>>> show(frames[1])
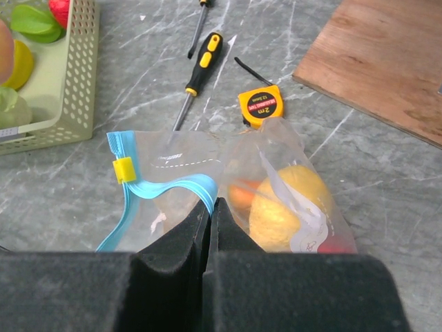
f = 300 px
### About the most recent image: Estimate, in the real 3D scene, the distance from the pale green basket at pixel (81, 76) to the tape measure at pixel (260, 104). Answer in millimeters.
276 mm

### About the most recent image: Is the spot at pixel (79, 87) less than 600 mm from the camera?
yes

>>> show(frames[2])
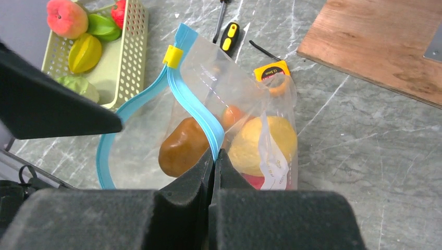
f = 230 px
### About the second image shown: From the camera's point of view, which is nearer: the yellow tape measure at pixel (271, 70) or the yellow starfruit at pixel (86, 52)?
Looks like the yellow tape measure.

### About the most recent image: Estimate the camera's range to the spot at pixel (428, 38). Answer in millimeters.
I'd estimate 334 mm.

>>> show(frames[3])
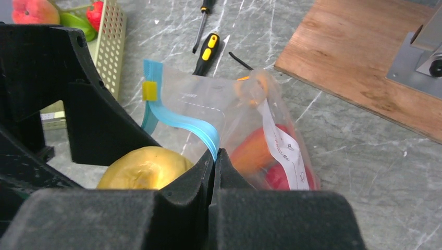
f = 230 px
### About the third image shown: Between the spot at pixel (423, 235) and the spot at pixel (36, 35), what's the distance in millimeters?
Just about 461 mm.

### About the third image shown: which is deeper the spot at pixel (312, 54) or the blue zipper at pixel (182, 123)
The farther one is the spot at pixel (312, 54).

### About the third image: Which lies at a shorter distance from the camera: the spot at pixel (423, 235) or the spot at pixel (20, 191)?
Should be the spot at pixel (20, 191).

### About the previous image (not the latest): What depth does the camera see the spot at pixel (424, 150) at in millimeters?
Looks like 309 mm.

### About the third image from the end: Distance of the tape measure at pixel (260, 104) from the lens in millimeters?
Maybe 404 mm.

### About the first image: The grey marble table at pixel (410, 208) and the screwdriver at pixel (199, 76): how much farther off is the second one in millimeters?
Roughly 94 mm.

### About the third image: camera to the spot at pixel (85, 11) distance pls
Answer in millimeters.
About 511 mm from the camera.

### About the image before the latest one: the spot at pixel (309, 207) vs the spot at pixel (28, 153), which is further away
The farther one is the spot at pixel (28, 153).

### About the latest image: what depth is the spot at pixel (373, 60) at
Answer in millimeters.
Roughly 378 mm.

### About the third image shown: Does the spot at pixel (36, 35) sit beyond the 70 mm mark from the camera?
yes

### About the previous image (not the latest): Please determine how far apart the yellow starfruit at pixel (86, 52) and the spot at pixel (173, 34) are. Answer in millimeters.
I'd say 206 mm.

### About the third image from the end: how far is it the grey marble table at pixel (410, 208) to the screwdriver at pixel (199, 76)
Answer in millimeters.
324 mm or so.

